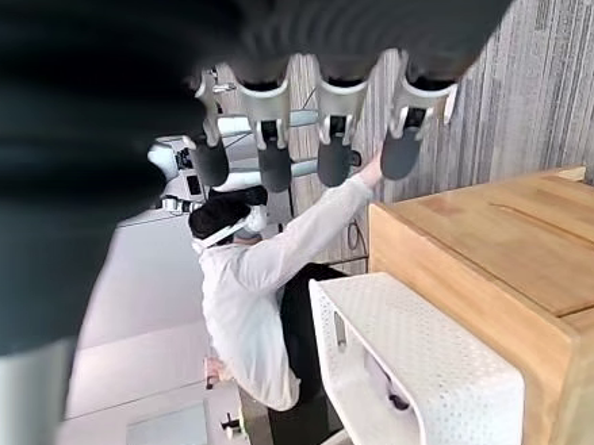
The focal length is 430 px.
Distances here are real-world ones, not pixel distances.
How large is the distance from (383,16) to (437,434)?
17.27 inches

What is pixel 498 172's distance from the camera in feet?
3.22

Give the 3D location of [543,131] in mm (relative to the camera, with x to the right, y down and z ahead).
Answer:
(469, -171, 853)

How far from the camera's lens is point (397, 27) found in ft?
0.26

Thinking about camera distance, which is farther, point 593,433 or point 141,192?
point 593,433

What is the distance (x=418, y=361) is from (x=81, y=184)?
477mm

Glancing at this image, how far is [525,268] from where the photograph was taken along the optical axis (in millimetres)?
494

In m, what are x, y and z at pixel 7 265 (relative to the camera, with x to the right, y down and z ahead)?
(-0.042, 0.006, 0.060)

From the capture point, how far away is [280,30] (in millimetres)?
74

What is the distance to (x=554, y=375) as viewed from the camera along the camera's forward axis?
16.17 inches

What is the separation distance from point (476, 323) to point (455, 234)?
0.13 m

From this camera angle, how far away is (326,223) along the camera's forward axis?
1.05 m

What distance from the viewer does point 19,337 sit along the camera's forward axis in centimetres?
6.8

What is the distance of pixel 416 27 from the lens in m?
0.08

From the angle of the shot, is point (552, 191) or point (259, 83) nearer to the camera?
point (259, 83)

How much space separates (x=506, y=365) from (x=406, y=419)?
9.63 inches

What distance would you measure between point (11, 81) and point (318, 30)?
4.9 cm

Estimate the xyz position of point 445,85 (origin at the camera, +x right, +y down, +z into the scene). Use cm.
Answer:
(4.0, -3.7, 12.0)

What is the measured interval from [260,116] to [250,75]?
24 millimetres

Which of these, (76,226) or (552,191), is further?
(552,191)

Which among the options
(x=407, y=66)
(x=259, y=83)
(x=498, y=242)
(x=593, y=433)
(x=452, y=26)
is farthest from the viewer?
(x=498, y=242)

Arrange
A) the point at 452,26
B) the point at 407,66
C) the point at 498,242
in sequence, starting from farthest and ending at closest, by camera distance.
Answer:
the point at 498,242
the point at 407,66
the point at 452,26

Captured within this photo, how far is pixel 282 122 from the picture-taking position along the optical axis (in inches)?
6.07
